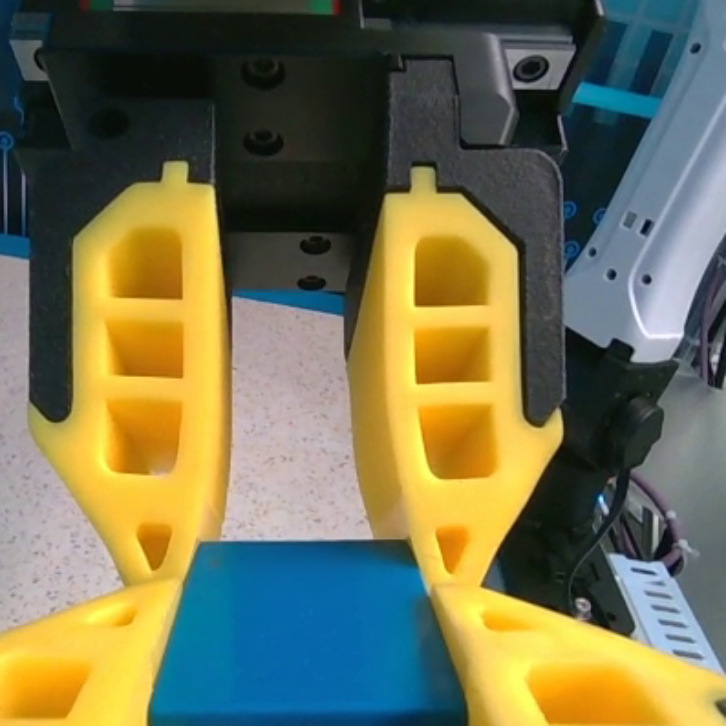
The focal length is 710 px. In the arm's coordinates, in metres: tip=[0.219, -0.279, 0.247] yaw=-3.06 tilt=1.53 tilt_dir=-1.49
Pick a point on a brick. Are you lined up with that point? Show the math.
Brick: pixel (309, 655)
Spot straight below the gripper: (309, 622)
Error right in the image: about -0.002 m
Error up in the image: about -0.014 m
Image right, in the arm's axes = (cos(yaw), sin(yaw)) = (cos(-3.06), sin(-3.06)) = (-0.997, -0.082)
Image up, in the arm's axes = (-sin(yaw), cos(yaw)) = (0.082, -0.997)
Move = error right * image right + error up * image up = -0.002 * (-0.997, -0.082) + (-0.014) * (0.082, -0.997) = (0.001, 0.014) m
Target = tip + move = (0.219, -0.279) + (0.001, 0.014) = (0.220, -0.265) m
Distance to move = sqrt(0.001^2 + 0.014^2) = 0.014 m
Lined up (within 0.02 m)? 0.014 < 0.02, so yes
